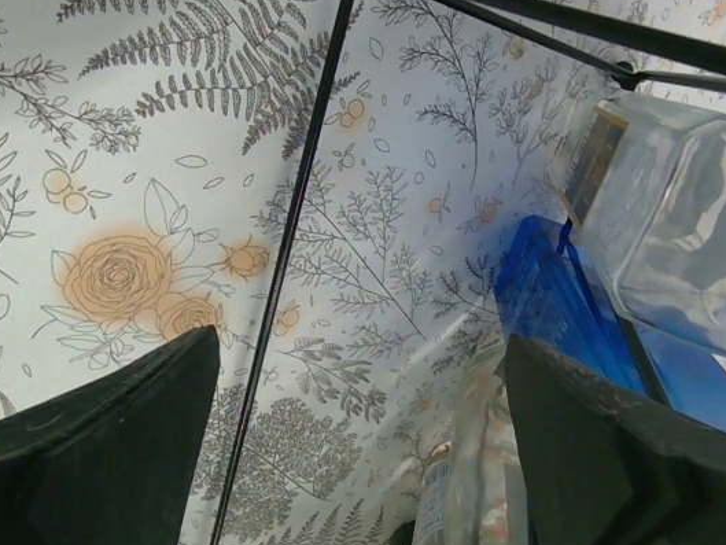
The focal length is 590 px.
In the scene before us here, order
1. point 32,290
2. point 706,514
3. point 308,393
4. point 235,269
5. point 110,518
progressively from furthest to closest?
point 308,393, point 235,269, point 32,290, point 110,518, point 706,514

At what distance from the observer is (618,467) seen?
0.08 meters

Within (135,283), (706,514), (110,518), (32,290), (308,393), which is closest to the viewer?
(706,514)

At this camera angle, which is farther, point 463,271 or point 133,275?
point 463,271

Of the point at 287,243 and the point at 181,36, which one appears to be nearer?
the point at 181,36

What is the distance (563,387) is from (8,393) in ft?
0.76

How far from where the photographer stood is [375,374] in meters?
0.36

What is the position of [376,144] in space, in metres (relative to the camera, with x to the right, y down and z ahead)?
(0.007, -0.060, 0.279)

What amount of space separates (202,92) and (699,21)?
1.028ft

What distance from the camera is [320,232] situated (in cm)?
28.8

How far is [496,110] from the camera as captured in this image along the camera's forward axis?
30.8 centimetres

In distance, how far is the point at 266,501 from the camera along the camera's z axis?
36.9 cm

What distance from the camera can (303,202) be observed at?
0.27 metres

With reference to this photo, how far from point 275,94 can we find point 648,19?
0.763 feet

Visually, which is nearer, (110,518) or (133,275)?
(110,518)

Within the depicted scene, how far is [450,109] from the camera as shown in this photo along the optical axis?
0.29m

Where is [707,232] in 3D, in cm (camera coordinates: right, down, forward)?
(10.2, -1.2, 17.2)

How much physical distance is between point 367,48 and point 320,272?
0.360 feet

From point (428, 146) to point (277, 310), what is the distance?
0.369 feet

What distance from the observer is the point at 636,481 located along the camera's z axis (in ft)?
0.25

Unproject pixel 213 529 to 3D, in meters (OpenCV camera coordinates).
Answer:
(-0.090, 0.154, 0.354)

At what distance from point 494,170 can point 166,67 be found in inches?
7.33

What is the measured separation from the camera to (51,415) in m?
0.09
